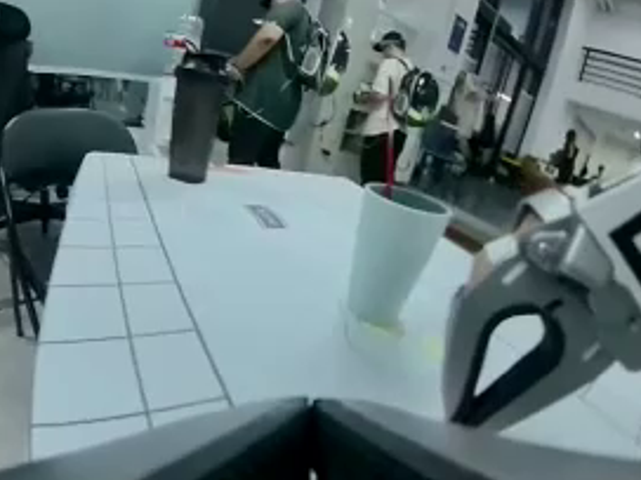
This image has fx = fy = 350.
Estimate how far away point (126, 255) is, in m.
0.35
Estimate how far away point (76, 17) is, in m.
2.26
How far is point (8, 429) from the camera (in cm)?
81.2
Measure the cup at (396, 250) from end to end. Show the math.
Actual size ≈ 14.5 cm
Edge pixels: (382, 325), (409, 189)
Size in the image = sqrt((409 - 382)^2 + (325 - 189)^2) = 139 px
